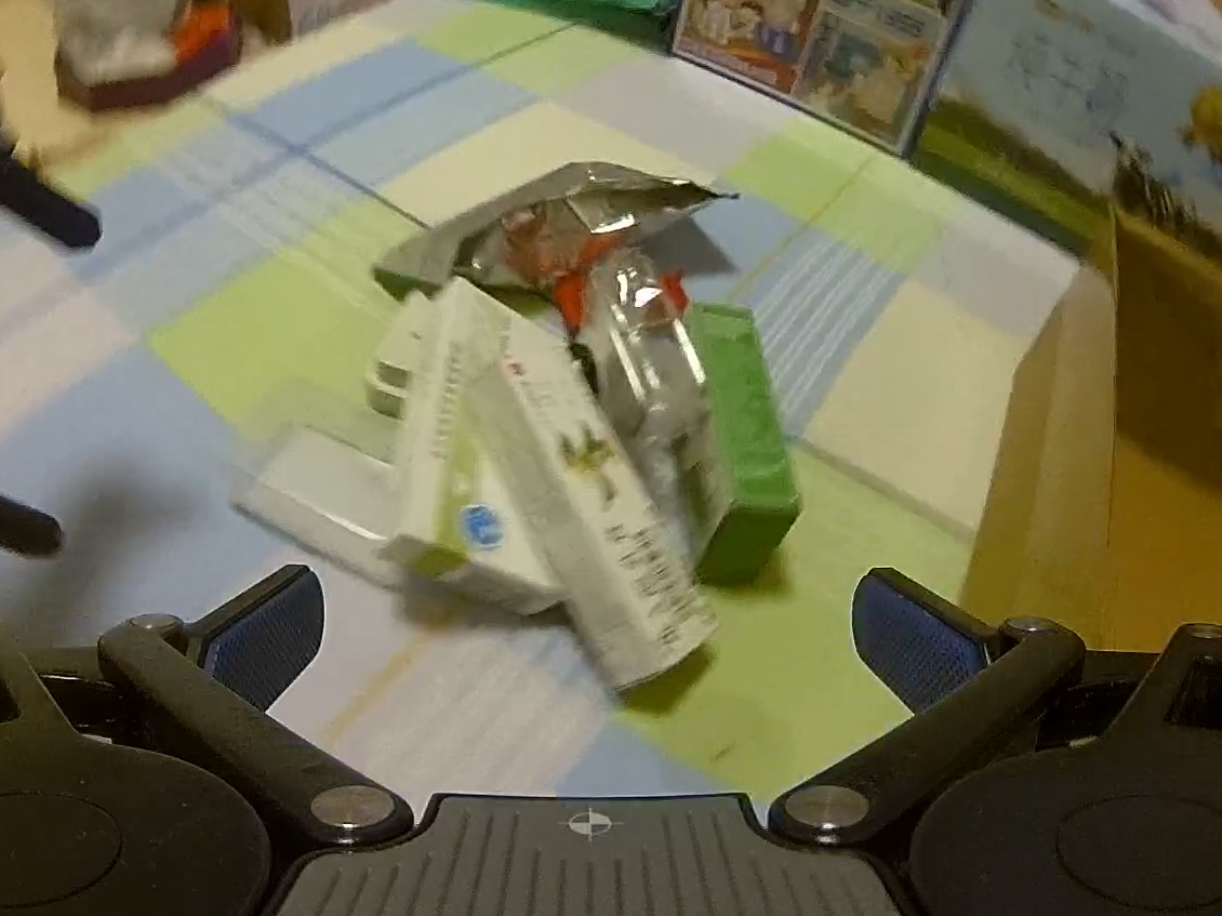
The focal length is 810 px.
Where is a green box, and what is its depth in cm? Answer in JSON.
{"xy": [738, 478], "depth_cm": 30.2}
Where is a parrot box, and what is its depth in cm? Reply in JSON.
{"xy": [1074, 102], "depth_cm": 48.1}
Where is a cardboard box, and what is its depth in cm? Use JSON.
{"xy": [1194, 463], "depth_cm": 39.4}
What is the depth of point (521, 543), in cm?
29.2
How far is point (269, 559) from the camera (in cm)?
30.7
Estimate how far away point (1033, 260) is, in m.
0.543
